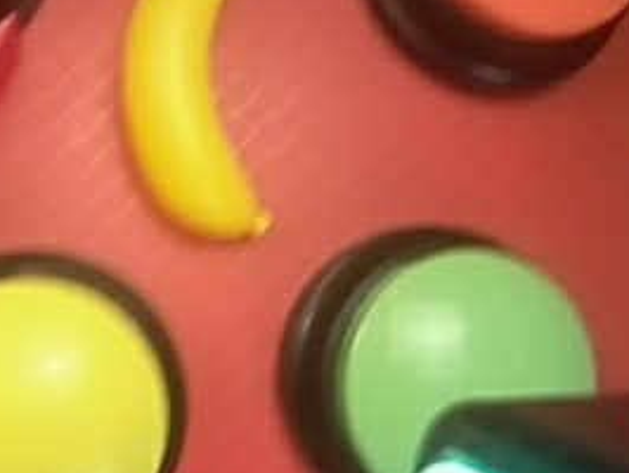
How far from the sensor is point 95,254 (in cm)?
22.2

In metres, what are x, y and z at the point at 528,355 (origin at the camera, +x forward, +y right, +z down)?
(0.224, 0.057, 0.032)

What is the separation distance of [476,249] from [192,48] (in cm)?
9.6

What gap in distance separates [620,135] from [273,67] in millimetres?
119

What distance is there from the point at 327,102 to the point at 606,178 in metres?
0.097

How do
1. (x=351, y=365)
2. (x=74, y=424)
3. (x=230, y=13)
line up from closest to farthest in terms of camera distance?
(x=74, y=424)
(x=351, y=365)
(x=230, y=13)

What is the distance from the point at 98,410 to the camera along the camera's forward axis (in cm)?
18.7

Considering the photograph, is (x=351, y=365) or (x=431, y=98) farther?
(x=431, y=98)

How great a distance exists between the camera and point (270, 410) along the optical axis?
232mm

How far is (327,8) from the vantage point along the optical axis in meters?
0.252

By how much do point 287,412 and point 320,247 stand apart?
5.0cm

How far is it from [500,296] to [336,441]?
0.058 m

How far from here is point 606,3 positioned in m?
0.242

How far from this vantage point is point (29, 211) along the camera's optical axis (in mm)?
217

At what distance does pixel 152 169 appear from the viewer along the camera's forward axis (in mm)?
214

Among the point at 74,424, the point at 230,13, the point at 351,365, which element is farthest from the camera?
the point at 230,13

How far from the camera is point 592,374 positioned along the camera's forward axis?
0.236 meters

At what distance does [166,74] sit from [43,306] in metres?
0.072

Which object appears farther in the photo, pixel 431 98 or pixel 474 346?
pixel 431 98

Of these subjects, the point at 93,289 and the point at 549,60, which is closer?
the point at 93,289

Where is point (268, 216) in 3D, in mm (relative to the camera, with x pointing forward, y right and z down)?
(227, -13, -6)

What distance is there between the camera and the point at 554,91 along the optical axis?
10.78 inches

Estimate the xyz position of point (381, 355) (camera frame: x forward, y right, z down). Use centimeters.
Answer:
(21.3, 1.8, 3.1)
